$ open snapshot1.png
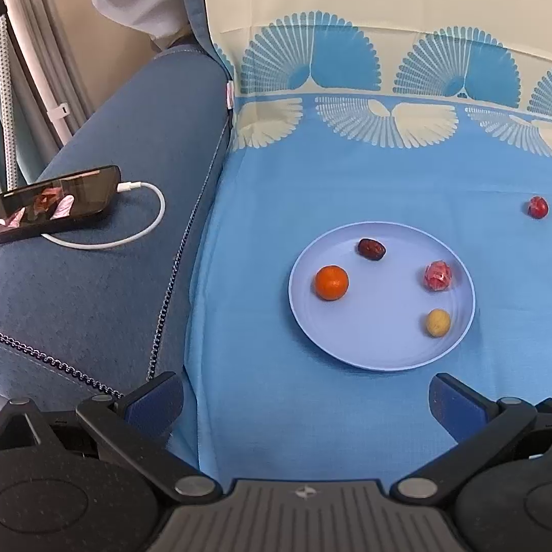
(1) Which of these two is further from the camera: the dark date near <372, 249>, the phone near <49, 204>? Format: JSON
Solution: {"estimate": "dark date"}
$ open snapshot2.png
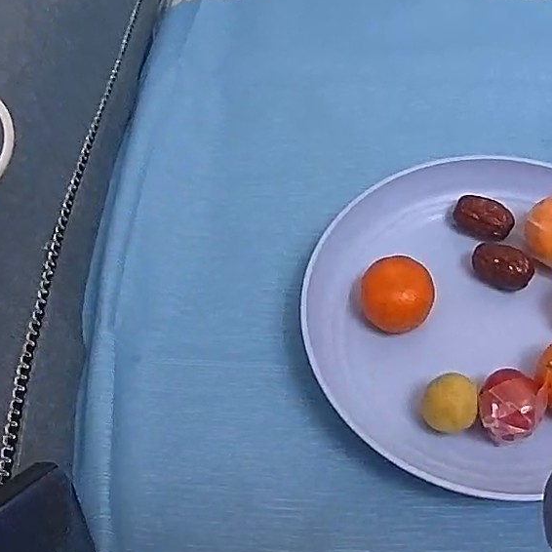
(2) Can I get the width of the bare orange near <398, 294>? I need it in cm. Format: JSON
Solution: {"estimate_cm": 3.8}
